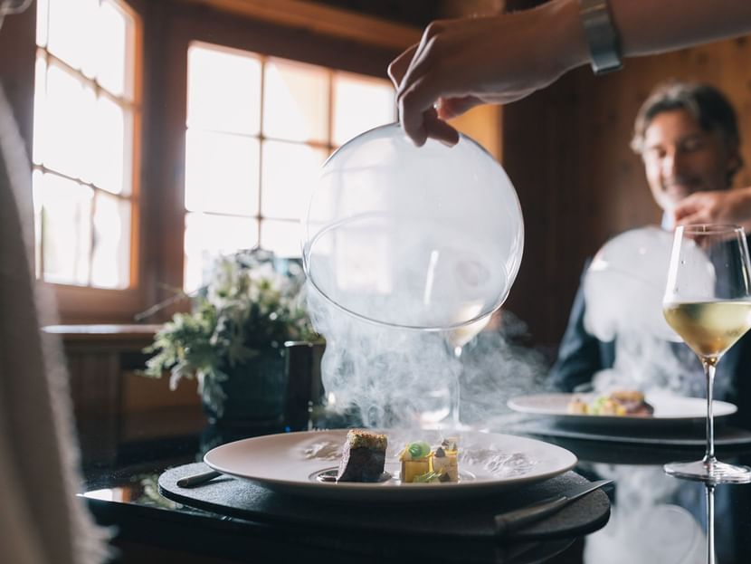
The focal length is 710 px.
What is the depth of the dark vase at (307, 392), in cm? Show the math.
Edge pixels: (305, 342), (302, 430)
Physical size ≈ 13.8 cm
Apparent size = sqrt((305 - 302)^2 + (430 - 342)^2) = 88 px
Depth = focal length * physical size / apparent size = 710 * 13.8 / 88 = 111.3 cm
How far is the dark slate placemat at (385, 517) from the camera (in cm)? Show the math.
Edge pixels: (164, 497), (609, 508)
Physical size ≈ 38.9 cm
Apparent size = sqrt((609 - 164)^2 + (508 - 497)^2) = 445 px
Depth = focal length * physical size / apparent size = 710 * 38.9 / 445 = 62.1 cm
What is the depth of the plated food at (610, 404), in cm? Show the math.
Edge pixels: (568, 407), (653, 407)
Physical size ≈ 14.8 cm
Apparent size = 653 - 568 = 85 px
Depth = focal length * physical size / apparent size = 710 * 14.8 / 85 = 123.6 cm
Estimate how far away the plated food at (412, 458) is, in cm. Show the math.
Edge pixels: (342, 455), (457, 457)
Physical size ≈ 11.7 cm
Apparent size = sqrt((457 - 342)^2 + (457 - 455)^2) = 115 px
Depth = focal length * physical size / apparent size = 710 * 11.7 / 115 = 72.2 cm
